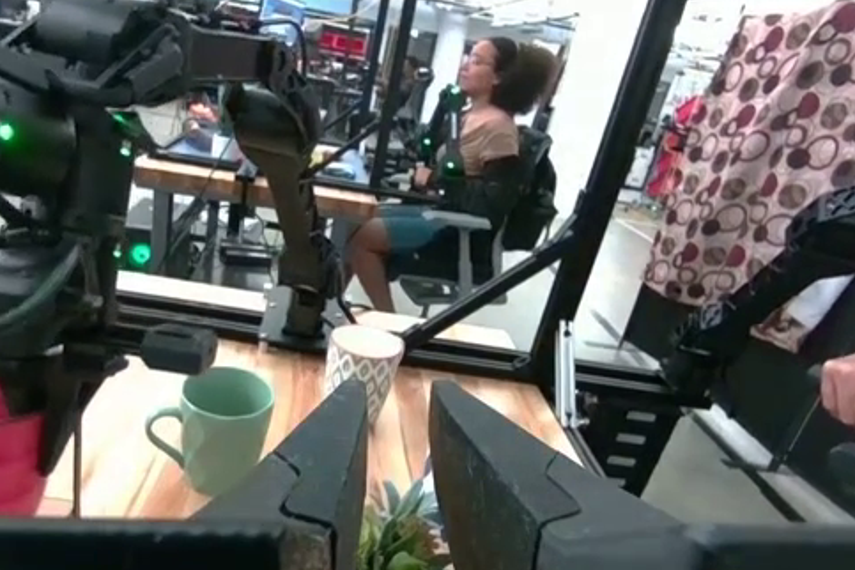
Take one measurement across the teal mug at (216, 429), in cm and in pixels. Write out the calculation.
Real span ≈ 9.4 cm
Edge pixels: (181, 447), (273, 401)
Span in pixels = √((273 - 181)² + (447 - 401)²) = 103 px
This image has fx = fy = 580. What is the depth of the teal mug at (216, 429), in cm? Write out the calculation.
Depth = focal length · real span / span in pixels = 580 · 9.4 / 103 = 52.9 cm
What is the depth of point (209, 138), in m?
2.135
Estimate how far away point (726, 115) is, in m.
2.616
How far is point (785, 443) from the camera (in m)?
2.323
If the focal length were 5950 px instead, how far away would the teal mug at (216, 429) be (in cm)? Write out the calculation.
Depth = focal length · real span / span in pixels = 5950 · 9.4 / 103 = 543.0 cm
